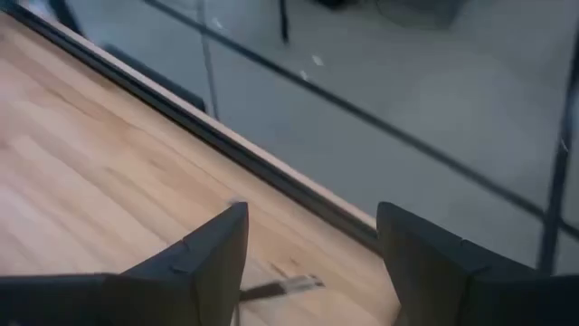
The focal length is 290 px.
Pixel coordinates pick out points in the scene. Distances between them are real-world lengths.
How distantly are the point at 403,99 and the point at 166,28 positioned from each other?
152.8 centimetres

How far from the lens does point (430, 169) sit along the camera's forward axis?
149.4cm

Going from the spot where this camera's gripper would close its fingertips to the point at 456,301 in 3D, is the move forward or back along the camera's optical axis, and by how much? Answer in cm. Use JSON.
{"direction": "back", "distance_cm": 4.4}

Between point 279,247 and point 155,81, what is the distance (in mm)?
316

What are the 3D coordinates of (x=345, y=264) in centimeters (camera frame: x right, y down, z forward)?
(6.8, 11.7, 34.3)

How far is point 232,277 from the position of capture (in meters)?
0.084

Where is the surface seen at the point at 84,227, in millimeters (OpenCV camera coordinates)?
(-231, 72, 332)

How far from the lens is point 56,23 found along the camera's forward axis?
1.582 feet

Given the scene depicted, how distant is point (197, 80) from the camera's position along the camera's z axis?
5.470ft

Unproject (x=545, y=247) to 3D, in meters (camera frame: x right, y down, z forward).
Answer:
(1.200, 0.384, 1.350)

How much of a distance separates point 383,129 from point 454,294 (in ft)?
5.309

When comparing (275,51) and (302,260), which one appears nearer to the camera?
(302,260)

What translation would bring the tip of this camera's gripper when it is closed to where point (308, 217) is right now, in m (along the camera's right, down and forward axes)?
(0.017, 0.048, 0.260)

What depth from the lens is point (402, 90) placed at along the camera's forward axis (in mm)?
1752

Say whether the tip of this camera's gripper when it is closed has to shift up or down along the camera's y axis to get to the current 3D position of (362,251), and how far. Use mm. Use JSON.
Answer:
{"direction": "down", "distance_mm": 86}

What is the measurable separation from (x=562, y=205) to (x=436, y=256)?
1970 millimetres

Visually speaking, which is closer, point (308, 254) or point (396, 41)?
point (308, 254)

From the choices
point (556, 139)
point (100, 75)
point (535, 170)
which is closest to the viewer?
point (100, 75)

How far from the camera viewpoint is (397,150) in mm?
1531

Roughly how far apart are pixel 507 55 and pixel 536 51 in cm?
27.1

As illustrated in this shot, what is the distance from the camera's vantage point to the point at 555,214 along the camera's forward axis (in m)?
1.447

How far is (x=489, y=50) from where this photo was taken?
2070mm

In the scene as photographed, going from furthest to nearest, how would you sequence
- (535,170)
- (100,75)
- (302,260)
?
(535,170)
(100,75)
(302,260)

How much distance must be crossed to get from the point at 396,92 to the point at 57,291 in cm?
188.7

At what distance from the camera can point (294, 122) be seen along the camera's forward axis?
1.562 metres

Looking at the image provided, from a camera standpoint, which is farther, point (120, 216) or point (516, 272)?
point (120, 216)

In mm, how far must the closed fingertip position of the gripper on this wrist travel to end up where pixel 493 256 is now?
56
